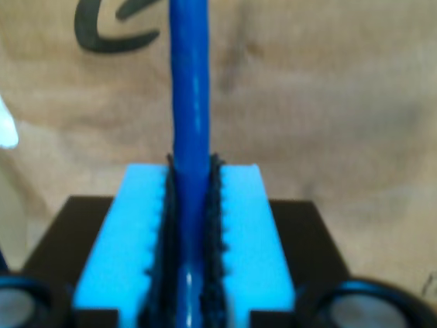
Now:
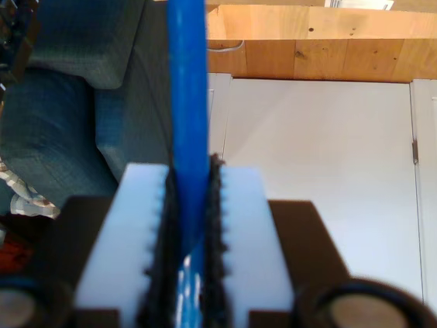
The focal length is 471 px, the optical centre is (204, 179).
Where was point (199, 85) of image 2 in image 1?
moved
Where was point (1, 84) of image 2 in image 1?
out of view
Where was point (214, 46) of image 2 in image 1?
hidden
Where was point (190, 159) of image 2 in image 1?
moved
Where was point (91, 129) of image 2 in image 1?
out of view
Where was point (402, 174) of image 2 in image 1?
out of view
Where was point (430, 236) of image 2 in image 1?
out of view
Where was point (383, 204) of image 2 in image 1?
out of view
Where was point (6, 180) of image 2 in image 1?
out of view
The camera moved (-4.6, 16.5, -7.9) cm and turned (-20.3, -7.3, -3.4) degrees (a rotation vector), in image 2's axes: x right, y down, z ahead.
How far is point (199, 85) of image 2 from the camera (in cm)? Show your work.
Same point in image 1: it moved, so can't triangulate
Depth by eye ≈ 9.7 cm
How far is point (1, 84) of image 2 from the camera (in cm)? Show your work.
Same point in image 1: out of view, so can't triangulate
Depth by eye ≈ 52.7 cm
